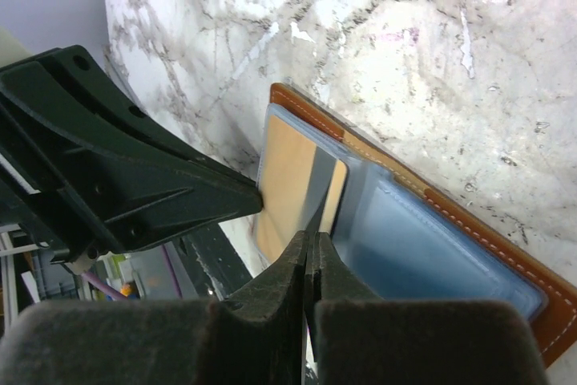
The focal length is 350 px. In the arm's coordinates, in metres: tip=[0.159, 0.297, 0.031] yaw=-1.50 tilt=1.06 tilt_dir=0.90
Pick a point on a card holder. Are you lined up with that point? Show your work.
Card holder: at (566, 317)
Spot straight below the gripper: (346, 228)
Gap right in the image ≈ 0.090 m
Gap up in the image ≈ 0.001 m
Image right, in the arm's axes = (cos(yaw), sin(yaw)) = (cos(-1.50), sin(-1.50)) = (0.071, -0.997)
Image up, in the arm's axes = (-sin(yaw), cos(yaw)) = (0.997, 0.071)
Move = gap right × image right + gap up × image up = 0.090 × (0.071, -0.997) + 0.001 × (0.997, 0.071) = (0.007, -0.090) m
Target = tip + move = (0.159, 0.297) + (0.007, -0.090) = (0.166, 0.207) m
Length of the move = √(0.007² + (-0.090)²) = 0.090 m
Lined up (within 0.02 m)? 0.090 ≥ 0.02, so no
